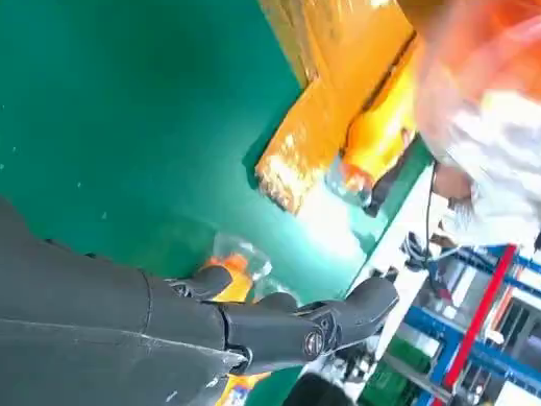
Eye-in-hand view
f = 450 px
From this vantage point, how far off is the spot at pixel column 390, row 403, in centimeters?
Roughly 227cm.
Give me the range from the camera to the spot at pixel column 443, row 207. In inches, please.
Maybe 33in.
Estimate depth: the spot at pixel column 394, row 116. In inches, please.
Estimated at 21in.
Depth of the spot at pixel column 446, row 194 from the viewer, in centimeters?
Close to 84cm.
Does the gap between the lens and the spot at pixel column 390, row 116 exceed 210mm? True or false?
True
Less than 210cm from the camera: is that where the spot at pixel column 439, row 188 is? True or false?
True
